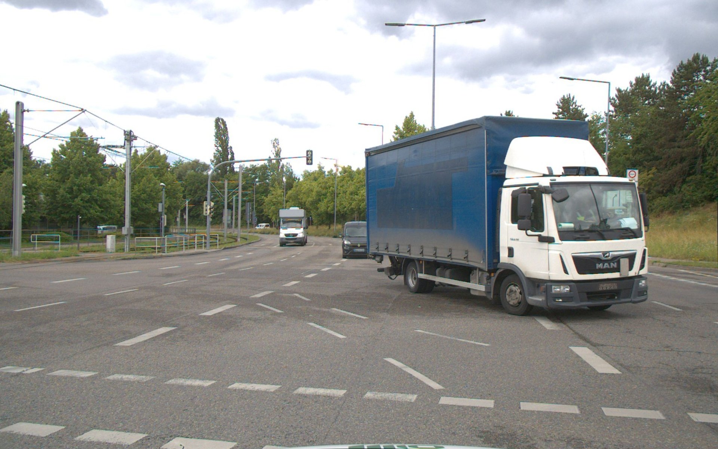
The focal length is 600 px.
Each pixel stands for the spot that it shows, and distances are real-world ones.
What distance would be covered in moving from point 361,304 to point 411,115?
39954 mm

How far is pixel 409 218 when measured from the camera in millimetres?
14856

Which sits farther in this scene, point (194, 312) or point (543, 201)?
point (194, 312)

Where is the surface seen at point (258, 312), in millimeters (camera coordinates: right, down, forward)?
(-2019, 1671, 11526)

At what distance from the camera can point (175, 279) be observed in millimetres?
19709

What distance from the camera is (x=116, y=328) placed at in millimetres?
9718

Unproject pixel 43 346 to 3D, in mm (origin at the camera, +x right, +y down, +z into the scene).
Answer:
(-4333, 1613, 8130)

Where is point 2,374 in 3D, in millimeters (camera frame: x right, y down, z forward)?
(-3936, 1592, 6557)

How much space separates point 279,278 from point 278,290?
3.83m

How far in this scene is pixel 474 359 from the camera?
24.0ft

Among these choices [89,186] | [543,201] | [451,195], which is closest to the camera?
[543,201]

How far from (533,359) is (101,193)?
60.6 m

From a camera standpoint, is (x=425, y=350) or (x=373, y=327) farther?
(x=373, y=327)

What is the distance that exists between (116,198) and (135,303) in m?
54.1

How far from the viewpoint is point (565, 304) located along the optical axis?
1064 cm

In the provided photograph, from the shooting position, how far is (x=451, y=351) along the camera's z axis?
7735 millimetres

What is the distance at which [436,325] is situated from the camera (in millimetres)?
9930

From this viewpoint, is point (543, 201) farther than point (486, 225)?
No

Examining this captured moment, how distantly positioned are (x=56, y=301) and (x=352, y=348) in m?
8.67

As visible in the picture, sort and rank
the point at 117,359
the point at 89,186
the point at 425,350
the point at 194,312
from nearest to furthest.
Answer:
1. the point at 117,359
2. the point at 425,350
3. the point at 194,312
4. the point at 89,186

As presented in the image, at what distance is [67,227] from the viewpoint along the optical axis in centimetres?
7052

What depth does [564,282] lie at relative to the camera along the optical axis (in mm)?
10709

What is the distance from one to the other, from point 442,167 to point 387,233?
3.57m
